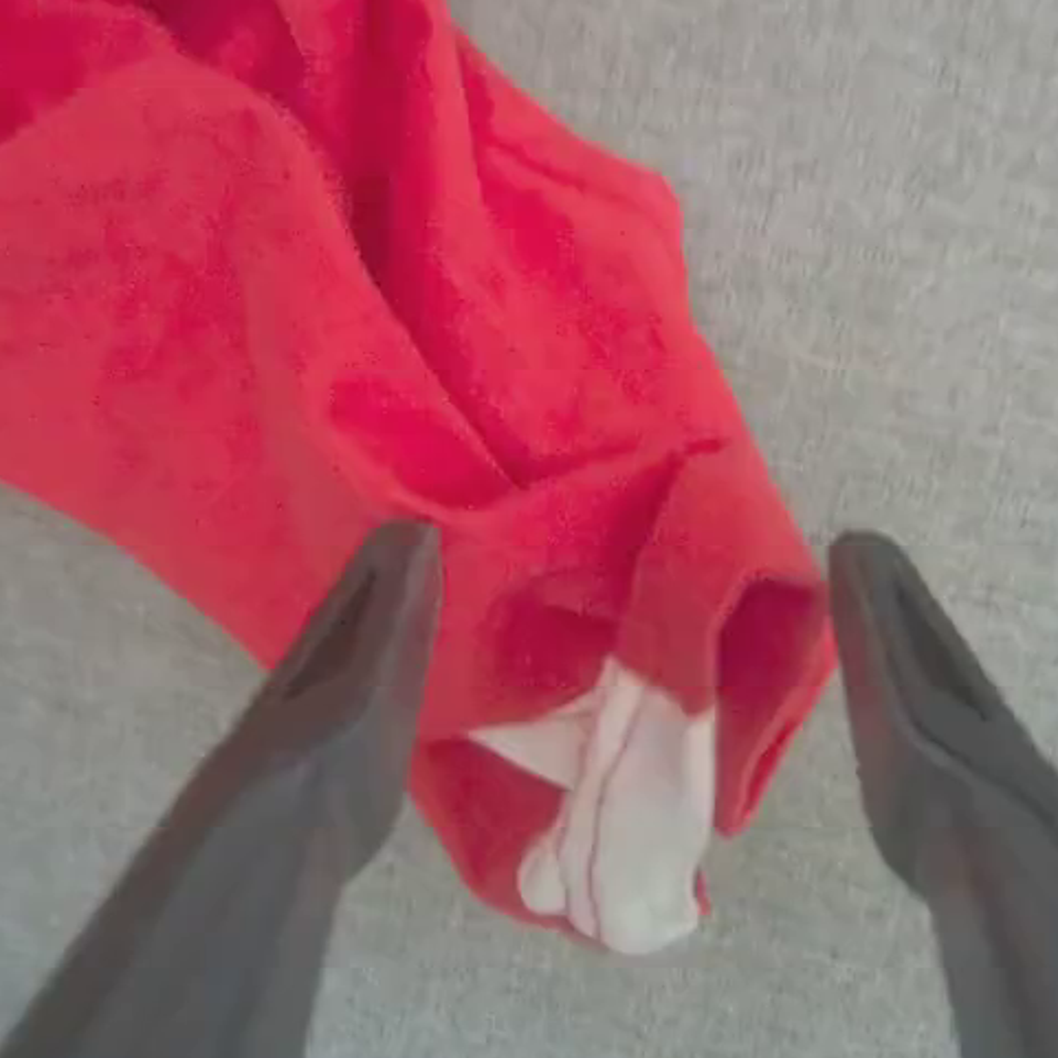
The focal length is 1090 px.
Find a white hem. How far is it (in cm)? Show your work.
Location: (614, 810)
Opposite edges: (586, 694), (658, 950)
Size in the image = √((658 − 586)² + (950 − 694)²) = 266 px
Real size ≈ 3.6 cm
Distance from the camera = focal length × real size / size in the image = 1090 × 3.6 / 266 = 14.8 cm
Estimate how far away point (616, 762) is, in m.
0.134
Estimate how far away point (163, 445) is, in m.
0.150
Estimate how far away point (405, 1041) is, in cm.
16.8
